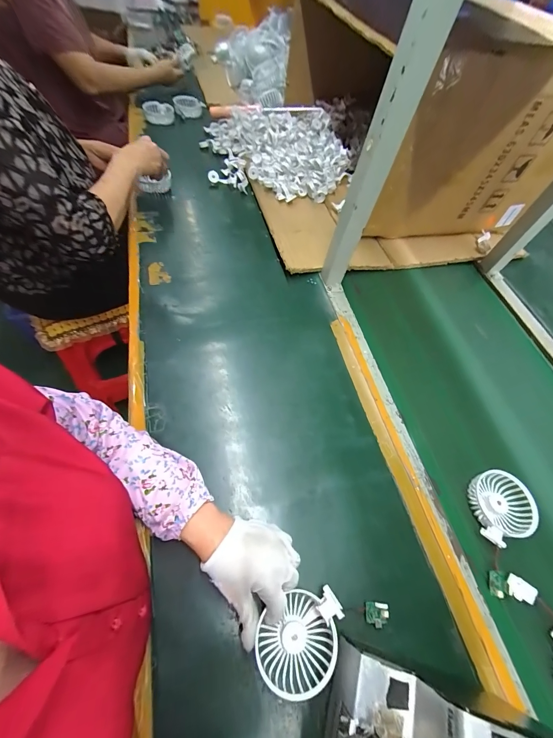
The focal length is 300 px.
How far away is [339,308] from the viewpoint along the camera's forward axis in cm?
63.8

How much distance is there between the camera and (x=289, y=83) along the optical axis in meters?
0.90

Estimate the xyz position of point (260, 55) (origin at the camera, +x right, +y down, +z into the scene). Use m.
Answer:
(-0.051, -0.986, 0.933)

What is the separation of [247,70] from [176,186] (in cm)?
59.8

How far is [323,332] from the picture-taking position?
1.940 feet

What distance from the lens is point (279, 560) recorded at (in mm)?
344

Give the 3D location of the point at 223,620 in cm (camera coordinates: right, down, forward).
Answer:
(-6.2, 29.7, 35.1)

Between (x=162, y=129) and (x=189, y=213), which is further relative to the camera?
(x=162, y=129)

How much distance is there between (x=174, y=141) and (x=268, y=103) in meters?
0.35

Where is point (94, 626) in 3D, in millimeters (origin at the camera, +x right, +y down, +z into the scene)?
(-134, 190, 218)

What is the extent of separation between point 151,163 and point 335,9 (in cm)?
54.2

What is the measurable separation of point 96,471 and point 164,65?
45.20 inches

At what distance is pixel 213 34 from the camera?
1.06 meters

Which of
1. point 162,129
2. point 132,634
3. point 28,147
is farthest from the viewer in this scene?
point 162,129

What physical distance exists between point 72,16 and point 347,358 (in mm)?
960

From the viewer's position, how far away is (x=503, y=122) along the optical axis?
0.55 metres

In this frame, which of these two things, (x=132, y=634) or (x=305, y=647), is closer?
(x=132, y=634)

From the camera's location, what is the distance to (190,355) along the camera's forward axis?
53.2 centimetres

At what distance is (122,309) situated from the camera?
816mm

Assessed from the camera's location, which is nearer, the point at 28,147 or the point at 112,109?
the point at 28,147

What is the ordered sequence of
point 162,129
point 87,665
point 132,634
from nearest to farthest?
point 87,665, point 132,634, point 162,129

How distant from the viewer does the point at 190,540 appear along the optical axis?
1.135 feet

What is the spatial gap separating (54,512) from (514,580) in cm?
55.4
